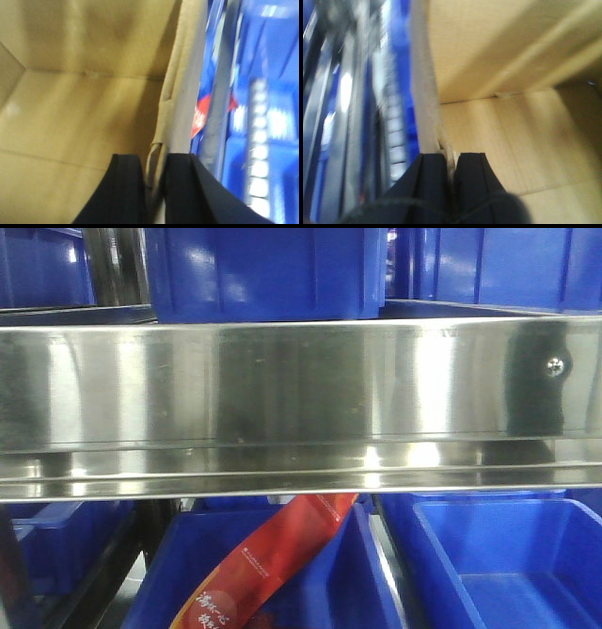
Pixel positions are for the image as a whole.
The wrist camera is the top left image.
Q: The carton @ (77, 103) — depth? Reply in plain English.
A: The range from the camera to the carton @ (77, 103) is 361 mm.
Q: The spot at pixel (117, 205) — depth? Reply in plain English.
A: The range from the camera to the spot at pixel (117, 205) is 76 mm.
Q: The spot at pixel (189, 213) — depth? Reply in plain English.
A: The range from the camera to the spot at pixel (189, 213) is 78 mm.
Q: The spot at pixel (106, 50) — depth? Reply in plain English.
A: The range from the camera to the spot at pixel (106, 50) is 333 mm.
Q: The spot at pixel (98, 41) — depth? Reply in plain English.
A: The range from the camera to the spot at pixel (98, 41) is 322 mm.
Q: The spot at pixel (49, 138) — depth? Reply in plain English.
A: The range from the camera to the spot at pixel (49, 138) is 335 mm.
